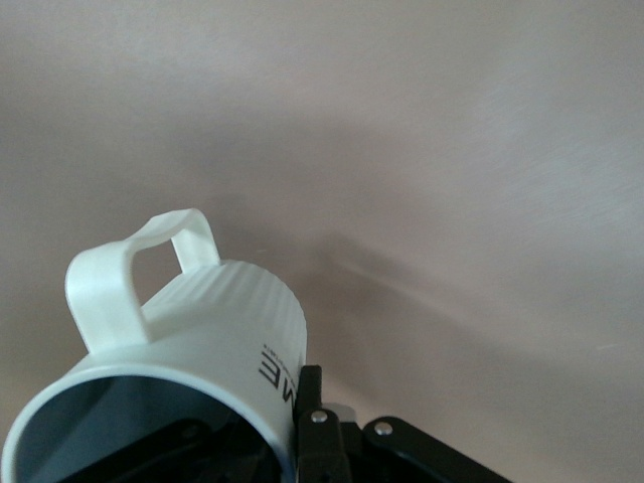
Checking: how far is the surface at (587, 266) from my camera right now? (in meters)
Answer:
0.219
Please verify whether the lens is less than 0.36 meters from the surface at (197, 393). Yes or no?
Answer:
yes
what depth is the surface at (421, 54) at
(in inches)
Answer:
8.5
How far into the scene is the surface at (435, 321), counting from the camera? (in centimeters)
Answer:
24.5
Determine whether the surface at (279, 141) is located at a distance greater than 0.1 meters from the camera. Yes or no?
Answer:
yes
